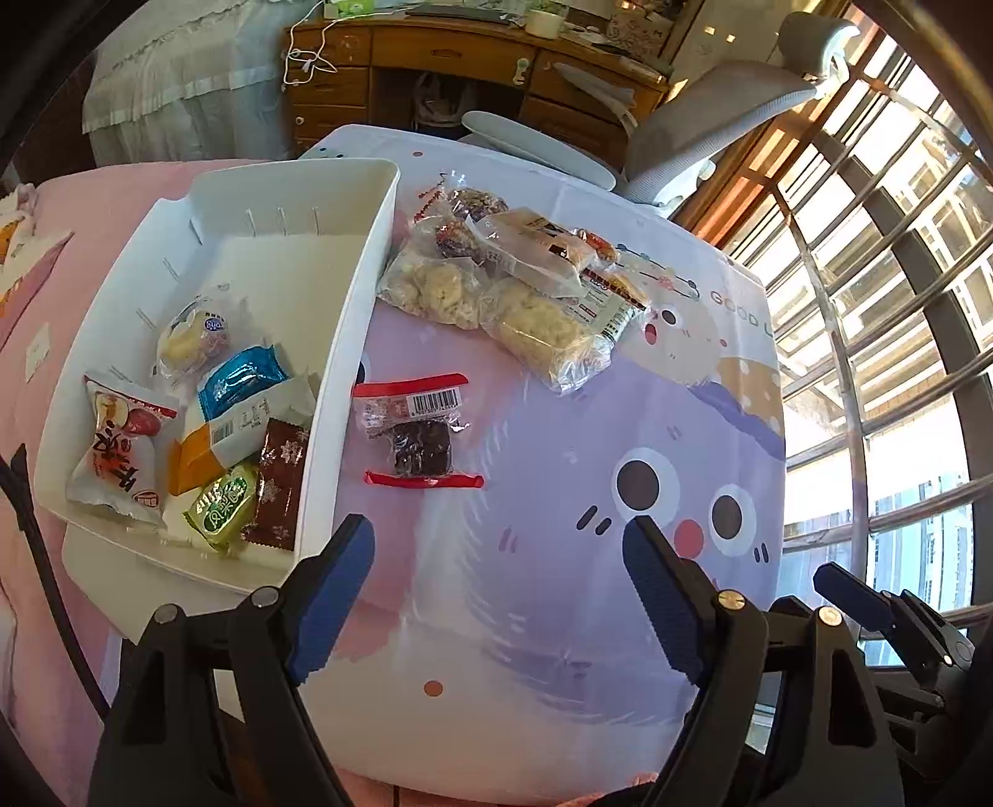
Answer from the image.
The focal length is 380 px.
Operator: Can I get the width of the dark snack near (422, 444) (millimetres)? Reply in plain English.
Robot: The span of the dark snack near (422, 444) from edge to edge is 38 mm.
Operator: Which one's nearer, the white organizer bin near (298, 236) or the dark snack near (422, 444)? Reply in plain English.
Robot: In this photo, of the white organizer bin near (298, 236) and the dark snack near (422, 444), the one closer to the camera is the dark snack.
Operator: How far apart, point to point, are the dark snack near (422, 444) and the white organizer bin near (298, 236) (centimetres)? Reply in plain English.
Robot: Taking depth into account, the dark snack near (422, 444) and the white organizer bin near (298, 236) are 25.4 cm apart.
